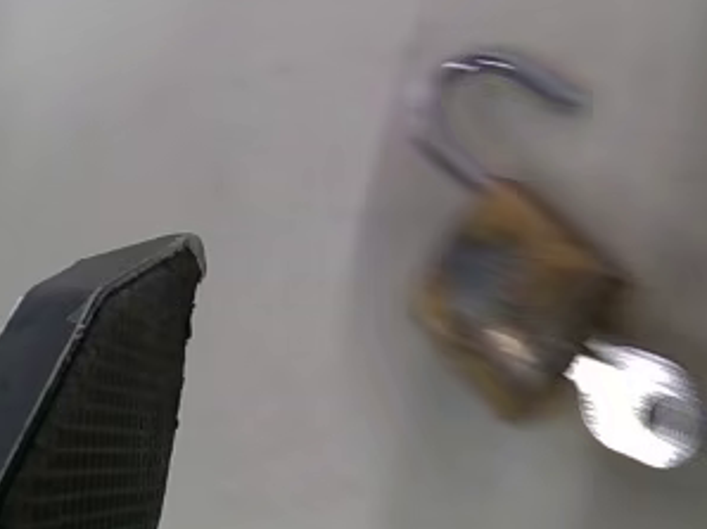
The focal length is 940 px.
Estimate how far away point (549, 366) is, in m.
0.106
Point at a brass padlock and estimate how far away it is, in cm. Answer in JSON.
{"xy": [520, 292], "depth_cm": 10.8}
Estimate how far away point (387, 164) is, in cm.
13.1
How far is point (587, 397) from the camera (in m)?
0.105
